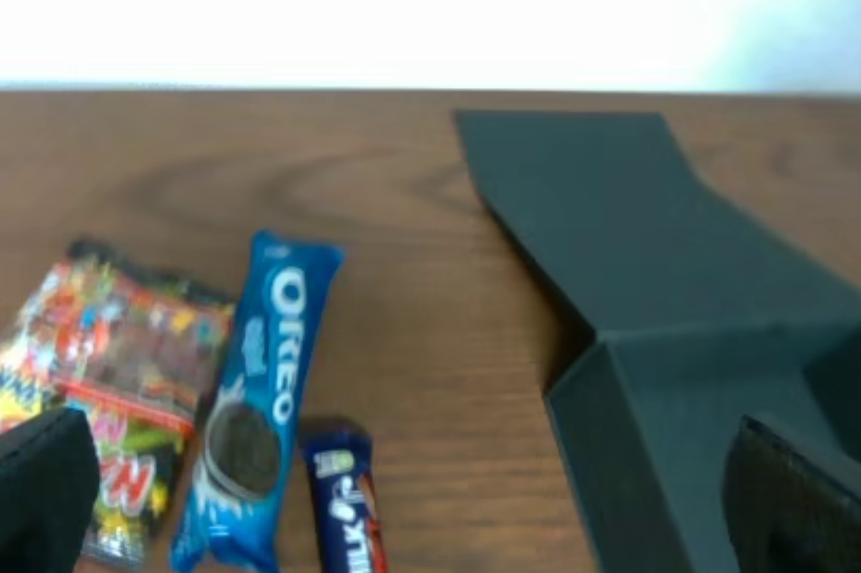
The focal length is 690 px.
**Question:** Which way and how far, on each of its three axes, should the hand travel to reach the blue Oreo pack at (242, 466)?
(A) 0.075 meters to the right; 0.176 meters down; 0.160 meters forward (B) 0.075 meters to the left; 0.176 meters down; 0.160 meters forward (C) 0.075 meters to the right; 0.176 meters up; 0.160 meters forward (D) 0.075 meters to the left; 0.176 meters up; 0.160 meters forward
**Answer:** B

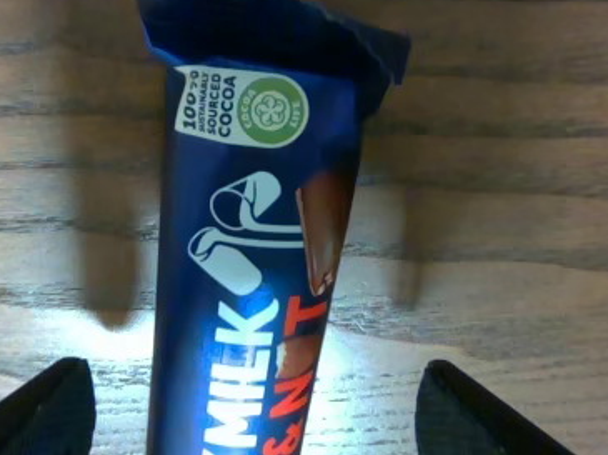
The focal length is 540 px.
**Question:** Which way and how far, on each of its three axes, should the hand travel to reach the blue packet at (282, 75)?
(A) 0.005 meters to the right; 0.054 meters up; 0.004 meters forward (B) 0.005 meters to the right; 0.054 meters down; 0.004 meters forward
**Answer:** A

